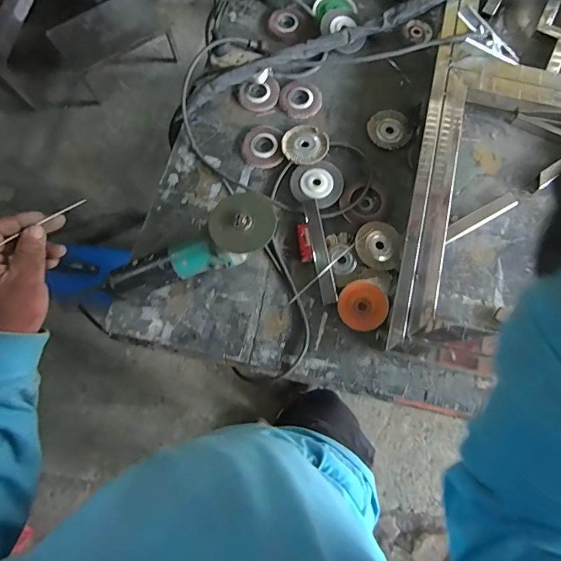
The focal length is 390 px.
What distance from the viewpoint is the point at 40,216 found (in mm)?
424

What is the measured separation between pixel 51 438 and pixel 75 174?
894 mm

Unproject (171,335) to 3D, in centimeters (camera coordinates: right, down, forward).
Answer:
(-17.3, 8.7, 66.3)

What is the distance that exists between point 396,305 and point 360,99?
0.425 m

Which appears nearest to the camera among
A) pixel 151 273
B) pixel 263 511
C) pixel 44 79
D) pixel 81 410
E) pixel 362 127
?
pixel 263 511

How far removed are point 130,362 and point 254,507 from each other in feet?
3.508

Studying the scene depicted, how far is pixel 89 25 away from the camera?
143.3cm

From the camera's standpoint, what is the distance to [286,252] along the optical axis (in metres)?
0.688

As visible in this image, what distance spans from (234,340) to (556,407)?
0.533 m

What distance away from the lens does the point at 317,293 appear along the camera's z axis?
67.1 cm

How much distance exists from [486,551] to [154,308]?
56.7 cm

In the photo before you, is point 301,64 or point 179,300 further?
point 301,64

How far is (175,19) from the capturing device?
168.9 centimetres

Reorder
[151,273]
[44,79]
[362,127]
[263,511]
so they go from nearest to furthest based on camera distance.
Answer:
[263,511]
[151,273]
[362,127]
[44,79]

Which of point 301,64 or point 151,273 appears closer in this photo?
point 151,273

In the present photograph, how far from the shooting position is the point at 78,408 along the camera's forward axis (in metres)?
1.232

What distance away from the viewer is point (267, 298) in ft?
2.206

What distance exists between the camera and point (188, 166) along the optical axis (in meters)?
0.745

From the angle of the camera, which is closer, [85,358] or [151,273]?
[151,273]

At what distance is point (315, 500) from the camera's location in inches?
13.69

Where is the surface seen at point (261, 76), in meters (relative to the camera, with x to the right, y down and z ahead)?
(-0.036, -0.405, 0.762)

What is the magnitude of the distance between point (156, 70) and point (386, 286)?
1347mm

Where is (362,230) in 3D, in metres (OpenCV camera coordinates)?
(0.147, -0.089, 0.676)
